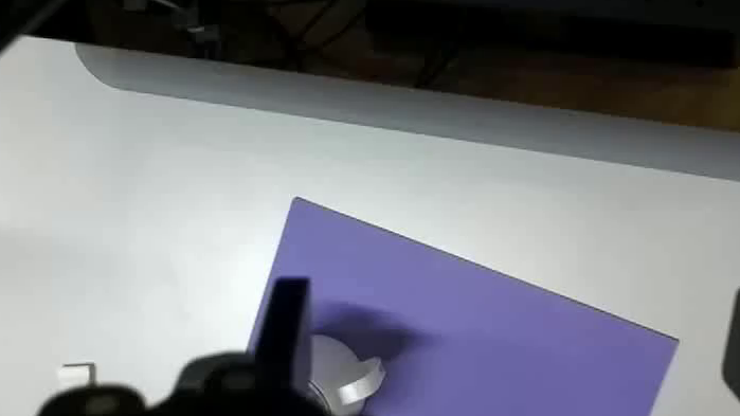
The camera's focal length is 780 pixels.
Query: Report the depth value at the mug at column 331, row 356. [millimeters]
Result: 616 millimeters.
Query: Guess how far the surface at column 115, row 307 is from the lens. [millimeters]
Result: 700 millimeters.
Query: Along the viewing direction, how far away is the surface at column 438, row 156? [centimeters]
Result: 61.2 centimeters.
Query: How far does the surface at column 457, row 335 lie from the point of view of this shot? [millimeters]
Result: 623 millimeters.
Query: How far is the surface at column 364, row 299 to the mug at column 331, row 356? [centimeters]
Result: 5.5 centimeters.
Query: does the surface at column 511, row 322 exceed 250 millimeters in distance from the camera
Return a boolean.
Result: True
